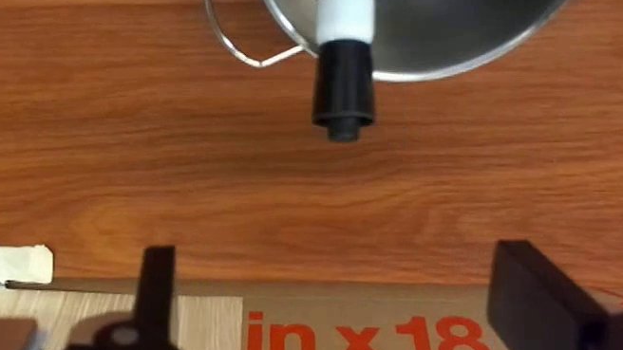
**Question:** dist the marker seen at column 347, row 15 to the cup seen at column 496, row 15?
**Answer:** Approximately 64 millimeters.

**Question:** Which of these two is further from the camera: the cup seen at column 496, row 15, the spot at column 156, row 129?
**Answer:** The spot at column 156, row 129.

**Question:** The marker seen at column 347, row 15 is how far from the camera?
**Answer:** Approximately 175 millimeters.

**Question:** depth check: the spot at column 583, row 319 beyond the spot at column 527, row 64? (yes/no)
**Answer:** No.

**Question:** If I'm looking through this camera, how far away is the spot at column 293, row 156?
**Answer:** Approximately 308 millimeters.

